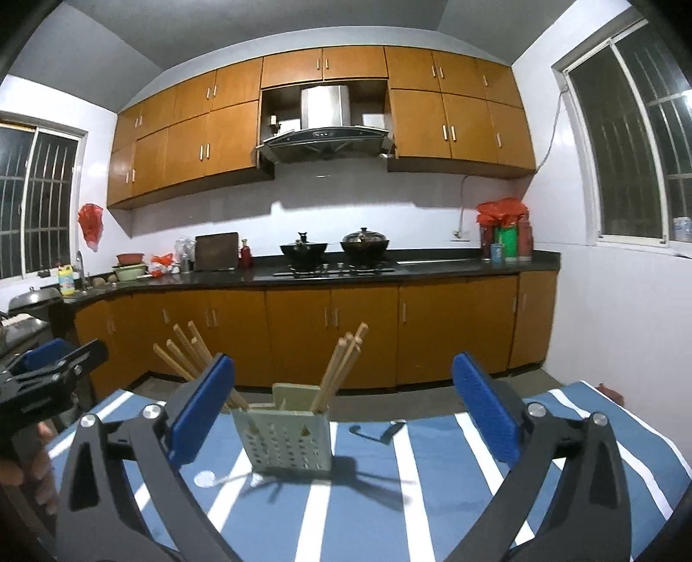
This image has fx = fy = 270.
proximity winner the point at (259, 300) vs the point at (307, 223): The point at (259, 300)
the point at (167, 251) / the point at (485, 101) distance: 2.95 meters
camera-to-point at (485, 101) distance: 1.43 meters
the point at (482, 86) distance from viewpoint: 1.40 meters
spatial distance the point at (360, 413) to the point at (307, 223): 1.39 meters
